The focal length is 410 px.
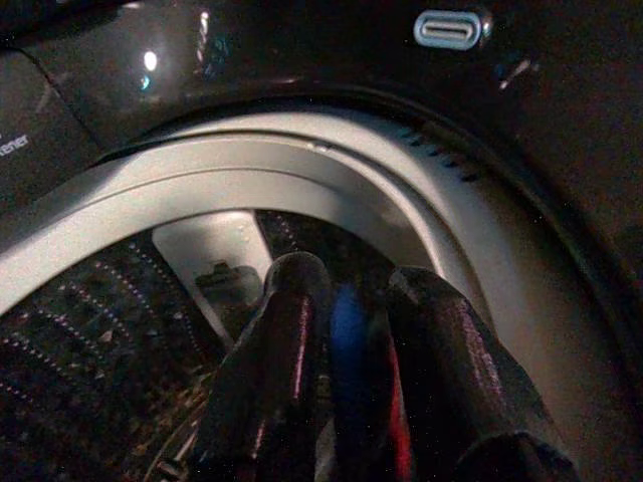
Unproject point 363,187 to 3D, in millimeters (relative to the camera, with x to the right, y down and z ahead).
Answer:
(22, -32, 238)

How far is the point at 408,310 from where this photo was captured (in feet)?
0.257

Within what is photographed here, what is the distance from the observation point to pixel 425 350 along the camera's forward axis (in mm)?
68

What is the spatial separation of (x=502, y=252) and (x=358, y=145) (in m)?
0.099

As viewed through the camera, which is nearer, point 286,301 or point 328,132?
point 286,301

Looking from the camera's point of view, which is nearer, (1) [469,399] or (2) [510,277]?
(1) [469,399]

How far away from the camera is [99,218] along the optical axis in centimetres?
34.2

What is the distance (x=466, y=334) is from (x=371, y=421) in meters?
0.032

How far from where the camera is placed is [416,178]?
0.201m

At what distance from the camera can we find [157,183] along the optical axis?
0.323m

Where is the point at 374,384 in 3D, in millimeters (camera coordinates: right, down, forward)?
(10, 31, 87)

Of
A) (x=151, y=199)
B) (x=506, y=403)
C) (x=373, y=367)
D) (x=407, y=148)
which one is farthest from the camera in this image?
(x=151, y=199)

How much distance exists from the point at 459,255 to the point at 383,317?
94mm

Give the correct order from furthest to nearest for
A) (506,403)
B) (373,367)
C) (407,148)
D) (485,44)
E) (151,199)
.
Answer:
(151,199) → (407,148) → (485,44) → (373,367) → (506,403)

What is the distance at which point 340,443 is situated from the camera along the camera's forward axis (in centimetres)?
8.6

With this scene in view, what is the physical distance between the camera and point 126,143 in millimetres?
294

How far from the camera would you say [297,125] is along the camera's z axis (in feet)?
0.952

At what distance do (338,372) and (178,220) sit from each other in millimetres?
278

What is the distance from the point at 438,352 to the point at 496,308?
115mm

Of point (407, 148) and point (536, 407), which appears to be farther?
point (407, 148)

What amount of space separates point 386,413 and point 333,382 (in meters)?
0.013

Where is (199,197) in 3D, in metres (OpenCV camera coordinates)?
(-0.113, -0.039, 0.360)

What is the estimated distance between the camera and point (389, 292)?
0.091 m
